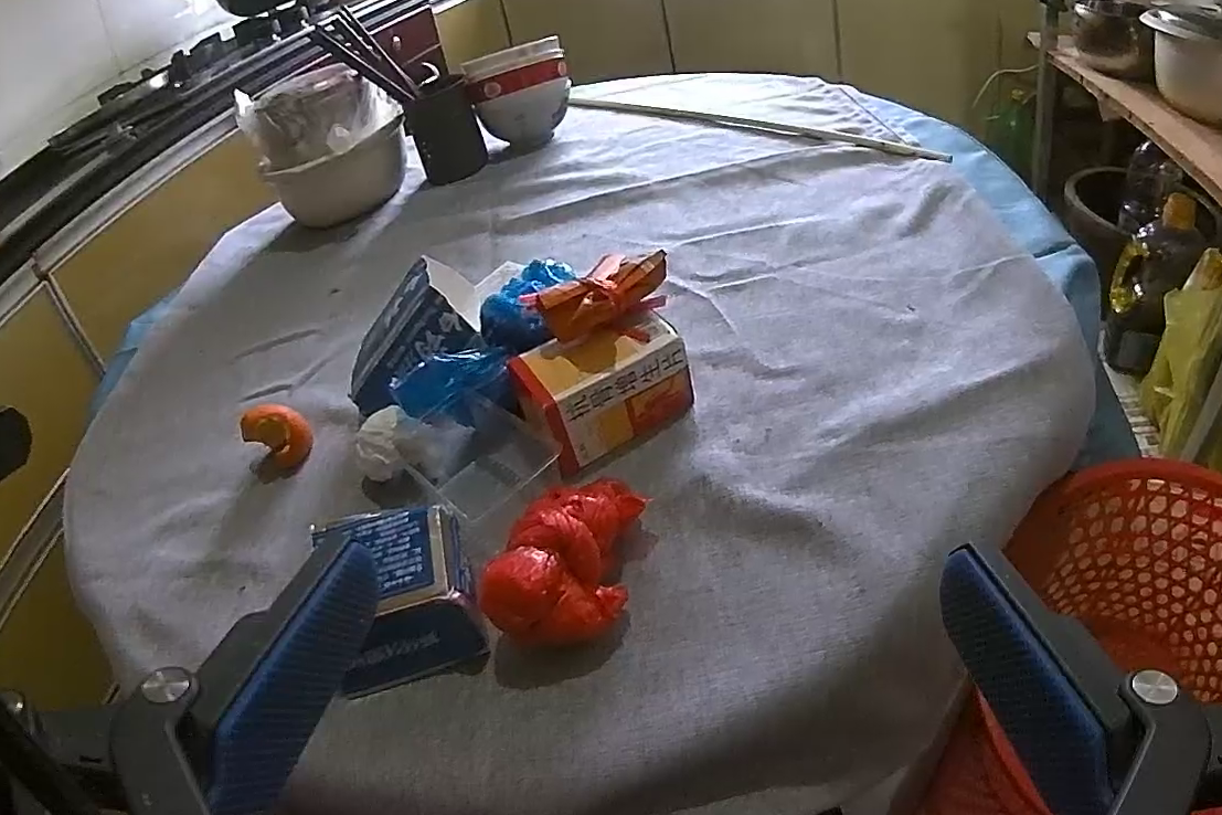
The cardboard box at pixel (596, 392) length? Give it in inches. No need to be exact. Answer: approximately 3in
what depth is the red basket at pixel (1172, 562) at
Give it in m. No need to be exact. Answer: approximately 0.33m
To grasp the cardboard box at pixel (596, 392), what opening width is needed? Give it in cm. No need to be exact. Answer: approximately 6cm
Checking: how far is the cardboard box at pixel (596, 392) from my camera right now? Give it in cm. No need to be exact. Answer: approximately 33cm
